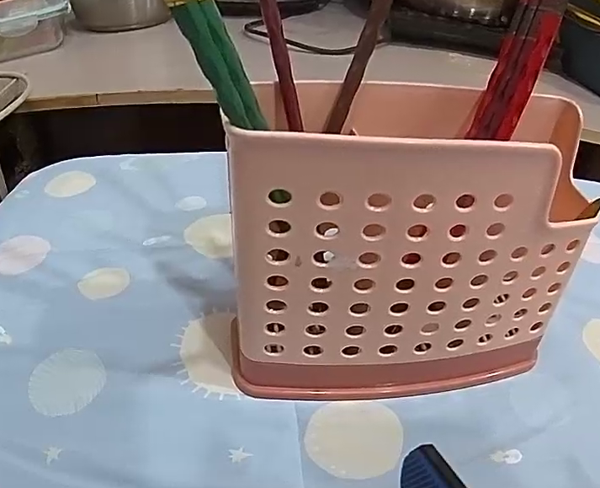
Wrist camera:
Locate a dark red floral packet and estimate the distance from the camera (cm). I can't answer that: there isn't a dark red floral packet in the photo.
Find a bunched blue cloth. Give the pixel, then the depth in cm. The camera can't see the bunched blue cloth from here.
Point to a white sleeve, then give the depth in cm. No white sleeve in view, so I can't say.
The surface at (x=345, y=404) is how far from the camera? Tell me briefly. The depth is 26.3 centimeters.
